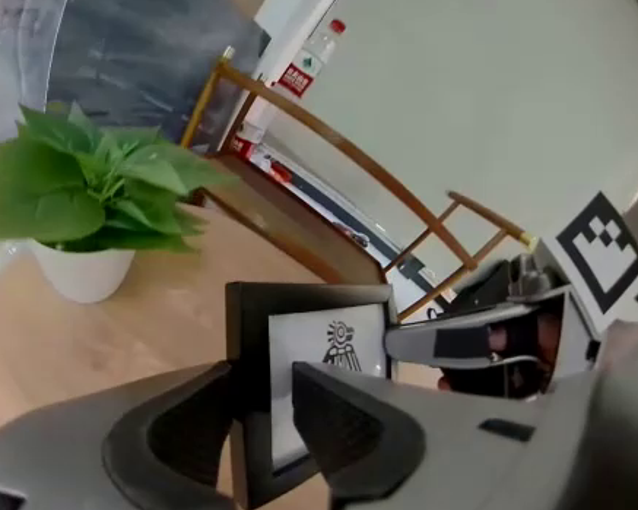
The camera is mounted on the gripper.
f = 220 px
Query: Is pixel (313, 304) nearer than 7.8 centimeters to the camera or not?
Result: No.
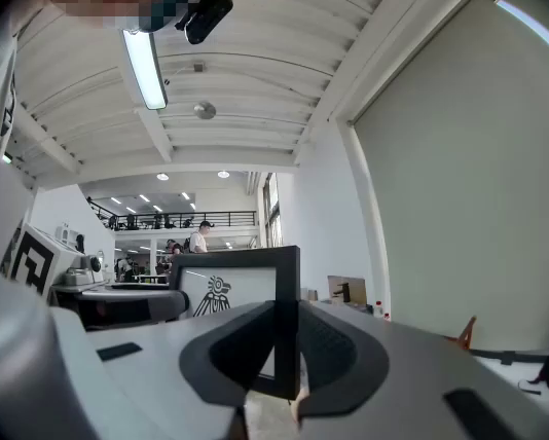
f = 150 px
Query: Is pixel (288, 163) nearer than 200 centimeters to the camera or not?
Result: No.
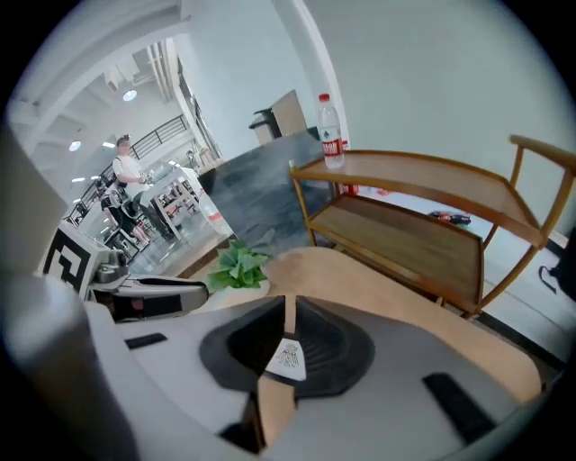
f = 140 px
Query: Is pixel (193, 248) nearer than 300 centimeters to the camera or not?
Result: Yes.
